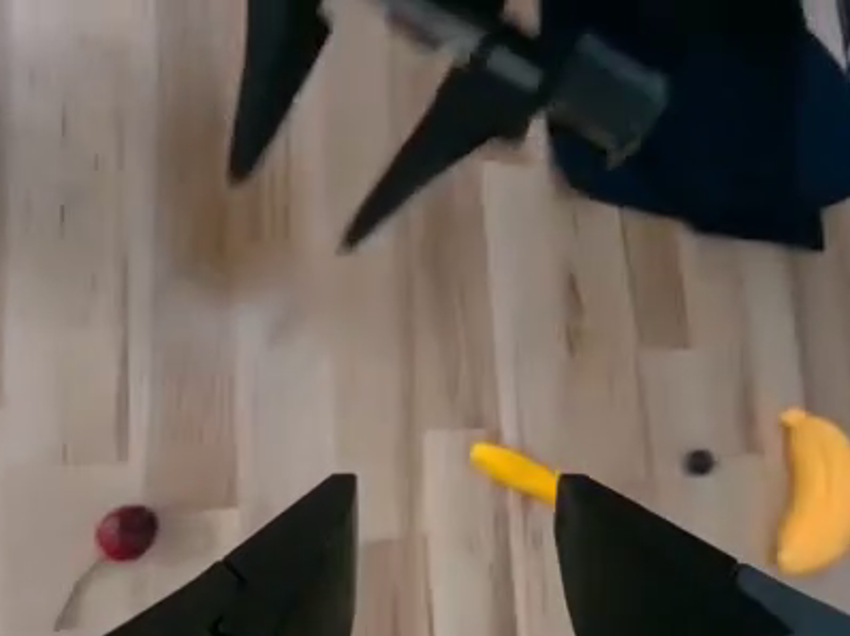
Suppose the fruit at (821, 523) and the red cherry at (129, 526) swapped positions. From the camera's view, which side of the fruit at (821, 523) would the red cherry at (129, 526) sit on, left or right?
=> right
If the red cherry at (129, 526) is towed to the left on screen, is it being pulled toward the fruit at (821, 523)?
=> no
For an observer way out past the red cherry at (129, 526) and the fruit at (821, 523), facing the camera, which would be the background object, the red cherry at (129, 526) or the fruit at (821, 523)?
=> the red cherry
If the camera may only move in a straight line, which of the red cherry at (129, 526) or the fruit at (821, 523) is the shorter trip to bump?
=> the red cherry
